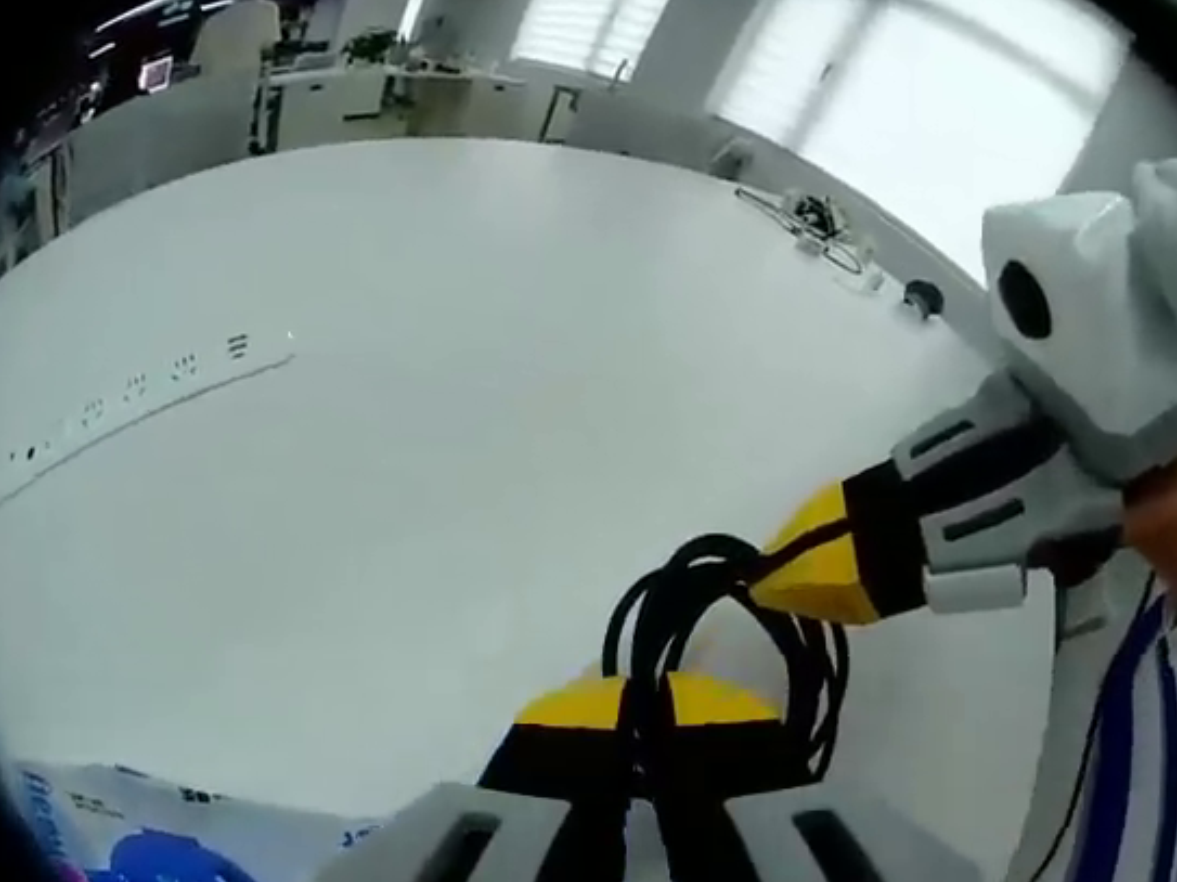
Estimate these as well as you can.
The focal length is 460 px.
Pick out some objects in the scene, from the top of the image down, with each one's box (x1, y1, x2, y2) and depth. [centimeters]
small black object: [791, 195, 841, 241], 122.2 cm
small black object: [904, 280, 945, 319], 104.2 cm

